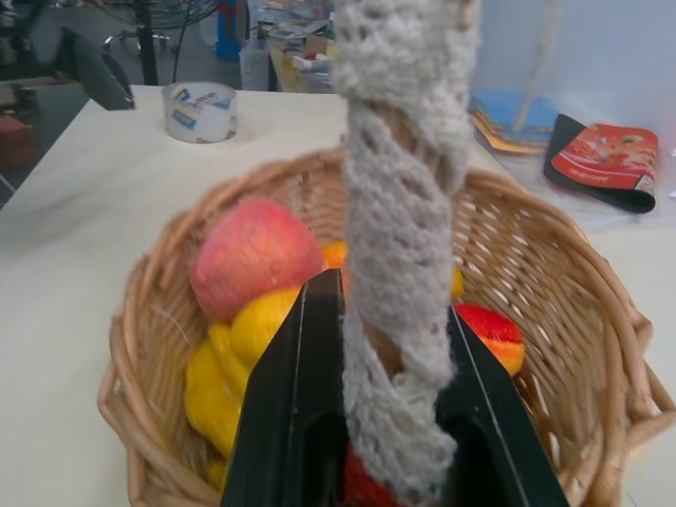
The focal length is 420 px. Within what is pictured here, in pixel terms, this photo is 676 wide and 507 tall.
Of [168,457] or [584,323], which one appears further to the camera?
[584,323]

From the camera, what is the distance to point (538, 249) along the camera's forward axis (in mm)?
229

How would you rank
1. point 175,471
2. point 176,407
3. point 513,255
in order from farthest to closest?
point 513,255 > point 176,407 > point 175,471

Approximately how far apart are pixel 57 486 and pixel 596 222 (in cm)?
52.9

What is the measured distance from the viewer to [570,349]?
0.200 m

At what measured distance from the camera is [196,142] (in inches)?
19.92

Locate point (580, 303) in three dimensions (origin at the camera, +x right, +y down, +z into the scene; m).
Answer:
(0.120, 0.025, 0.201)

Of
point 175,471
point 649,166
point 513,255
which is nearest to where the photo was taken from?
point 175,471

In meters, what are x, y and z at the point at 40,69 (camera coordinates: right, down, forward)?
(-0.150, -0.094, 0.213)

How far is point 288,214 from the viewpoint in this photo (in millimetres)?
201

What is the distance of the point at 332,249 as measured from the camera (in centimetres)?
20.7

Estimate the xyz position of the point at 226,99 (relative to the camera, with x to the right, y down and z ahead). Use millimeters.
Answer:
(-127, -181, 498)

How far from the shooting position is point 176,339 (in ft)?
0.604

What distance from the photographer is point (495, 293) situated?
10.00 inches

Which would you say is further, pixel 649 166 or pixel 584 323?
pixel 649 166

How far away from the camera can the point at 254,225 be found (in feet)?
0.607

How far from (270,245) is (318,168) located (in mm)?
77

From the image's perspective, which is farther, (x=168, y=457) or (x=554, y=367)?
(x=554, y=367)

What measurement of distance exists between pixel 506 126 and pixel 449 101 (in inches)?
24.51

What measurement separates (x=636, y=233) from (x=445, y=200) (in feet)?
1.684

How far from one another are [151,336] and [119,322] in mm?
17

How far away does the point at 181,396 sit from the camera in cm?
18.1

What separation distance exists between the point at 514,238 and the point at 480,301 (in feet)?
0.153
